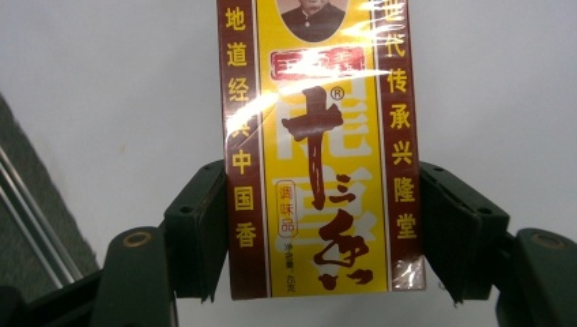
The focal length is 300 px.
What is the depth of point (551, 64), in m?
0.12
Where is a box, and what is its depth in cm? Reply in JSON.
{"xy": [321, 158], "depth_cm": 8.0}
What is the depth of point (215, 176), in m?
0.08
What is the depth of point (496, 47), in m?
0.13
